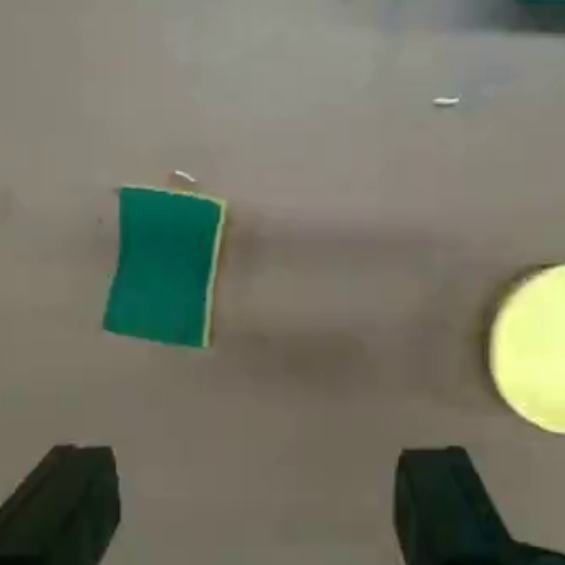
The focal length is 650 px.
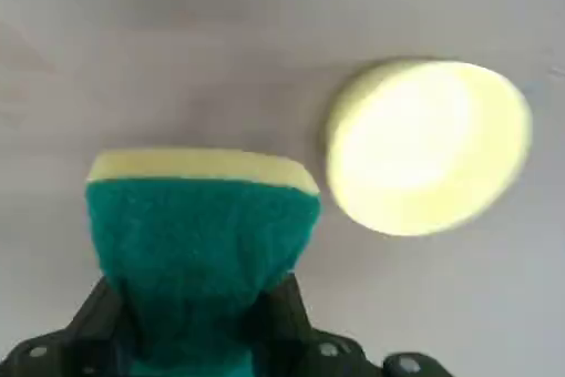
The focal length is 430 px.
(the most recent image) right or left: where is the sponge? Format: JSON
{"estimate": "left"}

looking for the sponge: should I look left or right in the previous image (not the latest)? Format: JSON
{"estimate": "left"}

